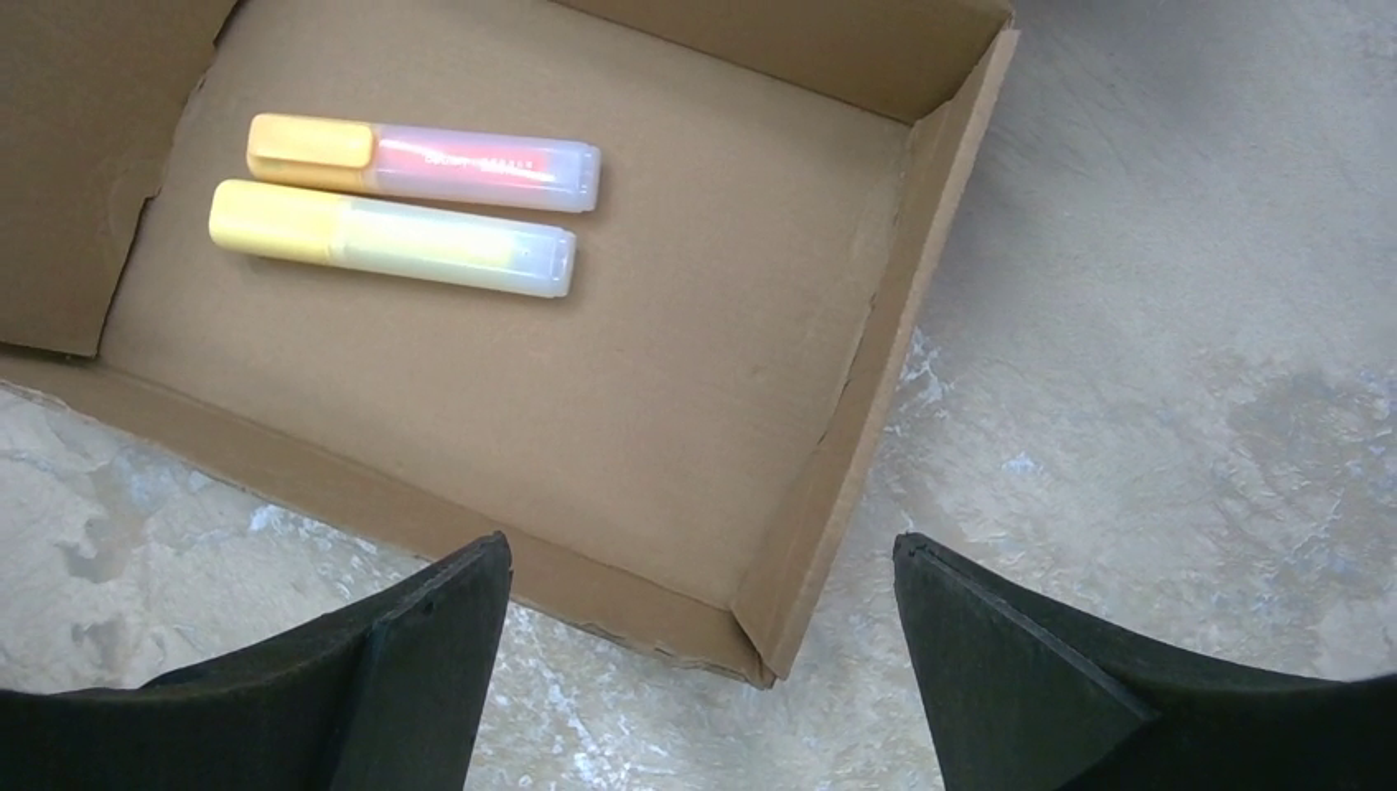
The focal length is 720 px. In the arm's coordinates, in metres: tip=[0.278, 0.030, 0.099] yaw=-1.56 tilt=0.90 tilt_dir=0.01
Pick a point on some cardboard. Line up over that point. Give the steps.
Cardboard: pixel (638, 424)
Where the gripper would land: (706, 509)
Offset right in the image ≈ -0.023 m
Offset up in the image ≈ 0.028 m
Image right, in the arm's axes = (cos(yaw), sin(yaw)) = (cos(-1.56), sin(-1.56)) = (0.011, -1.000)
Image up, in the arm's axes = (-sin(yaw), cos(yaw)) = (1.000, 0.011)
Move = offset right × image right + offset up × image up = -0.023 × (0.011, -1.000) + 0.028 × (1.000, 0.011) = (0.028, 0.023) m
Target = tip + move = (0.278, 0.030) + (0.028, 0.023) = (0.306, 0.053) m
Distance to move = √(0.028² + 0.023²) = 0.036 m
Lined up before moving (within 0.02 m)? 0.036 ≥ 0.02, so no
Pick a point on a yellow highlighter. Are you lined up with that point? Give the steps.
Yellow highlighter: pixel (274, 221)
Where the gripper would land: (706, 509)
Offset right in the image ≈ -0.139 m
Offset up in the image ≈ 0.093 m
Image right, in the arm's axes = (cos(yaw), sin(yaw)) = (cos(-1.56), sin(-1.56)) = (0.011, -1.000)
Image up, in the arm's axes = (-sin(yaw), cos(yaw)) = (1.000, 0.011)
Move = offset right × image right + offset up × image up = -0.139 × (0.011, -1.000) + 0.093 × (1.000, 0.011) = (0.091, 0.140) m
Target = tip + move = (0.278, 0.030) + (0.091, 0.140) = (0.369, 0.170) m
Distance to move = √(0.091² + 0.140²) = 0.167 m
Lined up (within 0.02 m)? 0.167 ≥ 0.02, so no
